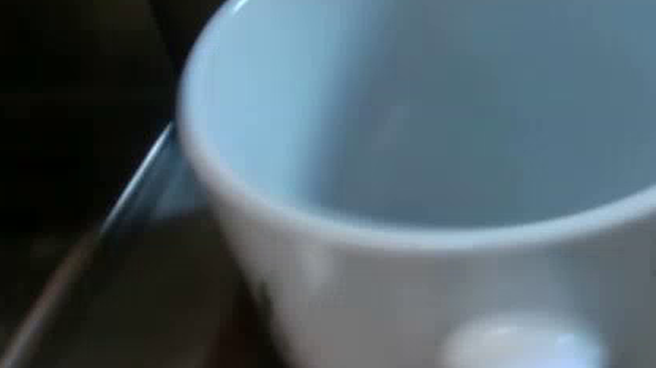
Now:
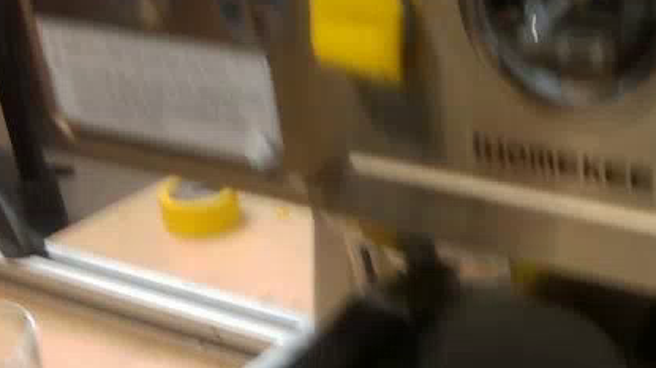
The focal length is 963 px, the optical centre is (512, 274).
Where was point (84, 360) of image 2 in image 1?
out of view
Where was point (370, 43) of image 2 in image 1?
out of view
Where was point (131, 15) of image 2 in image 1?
out of view
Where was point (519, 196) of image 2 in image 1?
out of view
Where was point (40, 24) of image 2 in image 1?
out of view
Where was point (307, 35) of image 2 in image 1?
out of view
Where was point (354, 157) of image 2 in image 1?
out of view
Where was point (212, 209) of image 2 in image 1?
out of view
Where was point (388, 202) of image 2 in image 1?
out of view
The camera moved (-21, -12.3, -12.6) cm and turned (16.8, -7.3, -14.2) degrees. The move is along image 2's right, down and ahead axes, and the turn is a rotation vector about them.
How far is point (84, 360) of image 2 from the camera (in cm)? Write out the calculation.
In image 1: out of view, so can't triangulate
Estimated depth ≈ 56.6 cm
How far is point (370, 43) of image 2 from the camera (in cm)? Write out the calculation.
In image 1: out of view, so can't triangulate
Estimated depth ≈ 20.4 cm
